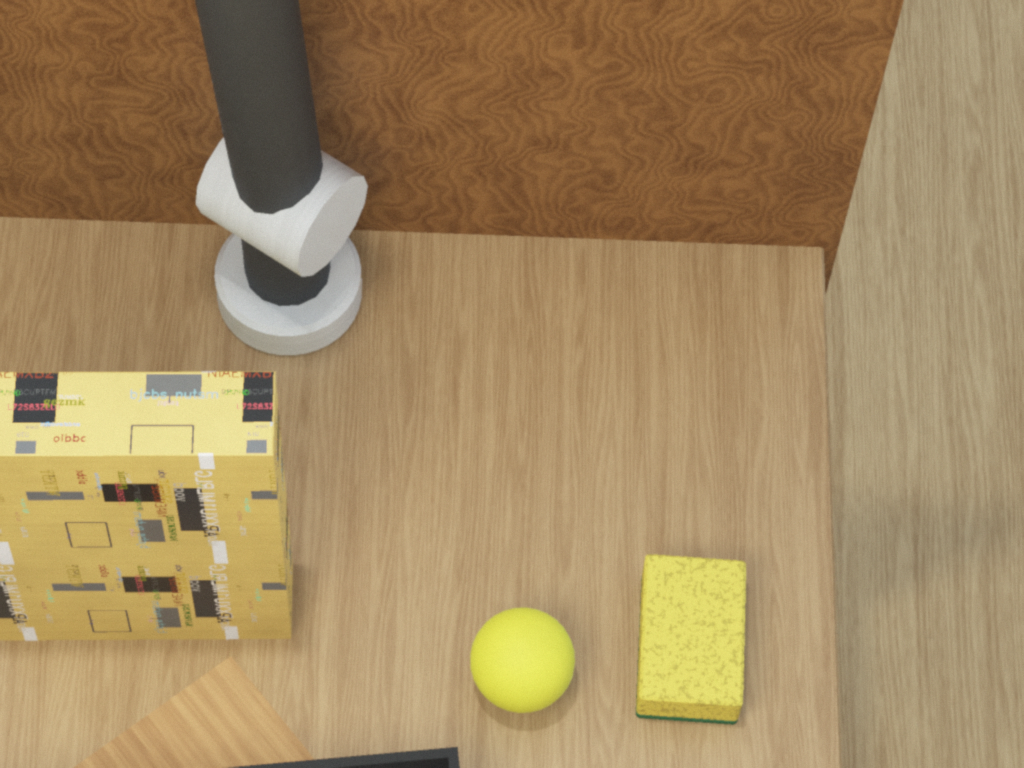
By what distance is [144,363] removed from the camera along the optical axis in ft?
6.191

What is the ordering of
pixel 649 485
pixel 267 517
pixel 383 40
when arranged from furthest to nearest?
1. pixel 649 485
2. pixel 383 40
3. pixel 267 517

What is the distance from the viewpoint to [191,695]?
1773 mm

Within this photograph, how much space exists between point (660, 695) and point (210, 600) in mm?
291

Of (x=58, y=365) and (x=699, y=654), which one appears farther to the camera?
(x=58, y=365)

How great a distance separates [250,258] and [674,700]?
0.407 metres

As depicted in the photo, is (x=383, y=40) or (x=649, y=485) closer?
(x=383, y=40)

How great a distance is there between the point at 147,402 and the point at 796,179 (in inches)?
20.57

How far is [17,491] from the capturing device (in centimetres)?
159.4

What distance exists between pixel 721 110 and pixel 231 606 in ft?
1.482

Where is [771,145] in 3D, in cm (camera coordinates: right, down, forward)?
(17.3, -15.9, 183.5)

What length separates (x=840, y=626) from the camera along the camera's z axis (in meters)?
2.656

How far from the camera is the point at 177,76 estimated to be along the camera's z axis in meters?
1.780

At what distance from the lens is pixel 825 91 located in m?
1.778

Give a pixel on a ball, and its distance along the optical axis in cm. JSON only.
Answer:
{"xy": [522, 660], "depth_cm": 172.3}

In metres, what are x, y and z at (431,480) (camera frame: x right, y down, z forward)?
(-0.054, 0.065, 1.852)

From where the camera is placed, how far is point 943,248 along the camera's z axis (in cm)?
286.2

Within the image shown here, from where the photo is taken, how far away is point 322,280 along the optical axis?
6.132 feet
